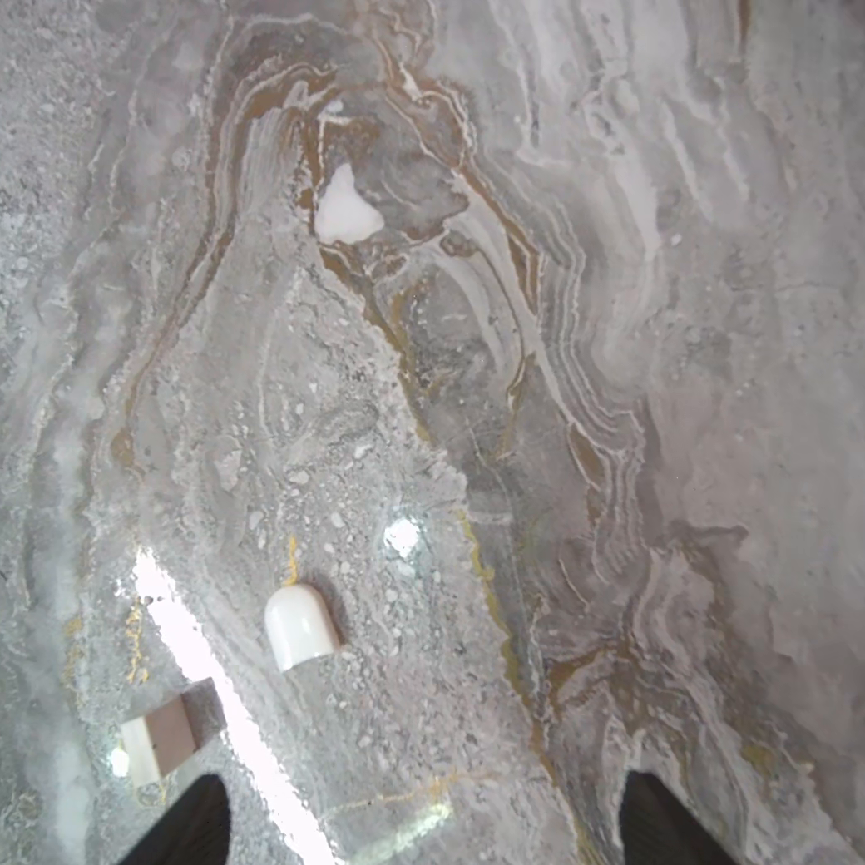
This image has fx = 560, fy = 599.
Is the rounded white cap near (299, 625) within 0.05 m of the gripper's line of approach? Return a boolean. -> true
